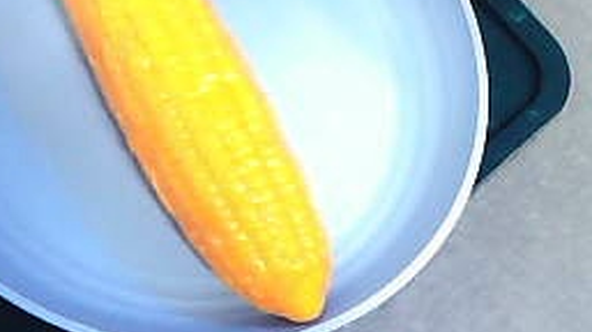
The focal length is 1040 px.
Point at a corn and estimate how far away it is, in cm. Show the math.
Position in the image: (196, 114)
Edge pixels: (136, 162), (263, 92)
Apparent size = √((263 - 136)² + (162 - 92)²) = 145 px
True size ≈ 4.7 cm
Distance from the camera = focal length × true size / apparent size = 1040 × 4.7 / 145 = 33.7 cm
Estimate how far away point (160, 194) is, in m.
0.341
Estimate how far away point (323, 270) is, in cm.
33.5
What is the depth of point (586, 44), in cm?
43.0
